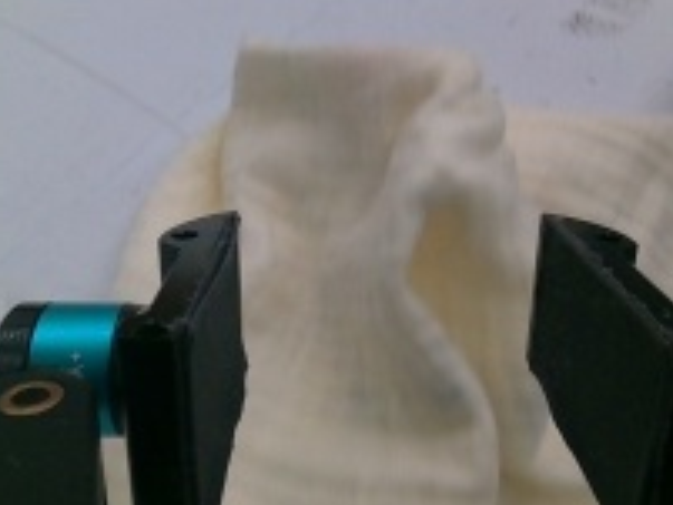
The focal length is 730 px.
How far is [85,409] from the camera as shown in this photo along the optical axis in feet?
0.217

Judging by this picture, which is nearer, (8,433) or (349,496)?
(8,433)

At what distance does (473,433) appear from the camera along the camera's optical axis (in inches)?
6.52

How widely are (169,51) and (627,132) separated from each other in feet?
0.552

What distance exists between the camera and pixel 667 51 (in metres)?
0.313

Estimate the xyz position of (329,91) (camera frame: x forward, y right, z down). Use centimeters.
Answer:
(19.1, -0.2, -4.2)

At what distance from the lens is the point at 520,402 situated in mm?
178

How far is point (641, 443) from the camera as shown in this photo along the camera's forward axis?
0.244ft

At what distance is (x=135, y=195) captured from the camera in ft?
0.762

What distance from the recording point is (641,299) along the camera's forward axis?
7.9 centimetres

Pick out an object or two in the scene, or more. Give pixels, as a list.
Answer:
- cloth (396, 339)

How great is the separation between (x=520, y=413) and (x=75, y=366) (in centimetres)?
12.8

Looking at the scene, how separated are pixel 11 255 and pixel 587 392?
0.180 meters

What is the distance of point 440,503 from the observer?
0.162 meters

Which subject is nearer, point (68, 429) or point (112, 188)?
point (68, 429)

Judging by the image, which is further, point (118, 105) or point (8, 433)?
point (118, 105)

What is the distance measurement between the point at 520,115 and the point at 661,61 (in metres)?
0.098

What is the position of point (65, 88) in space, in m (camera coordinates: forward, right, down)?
(0.257, -0.098, -0.059)
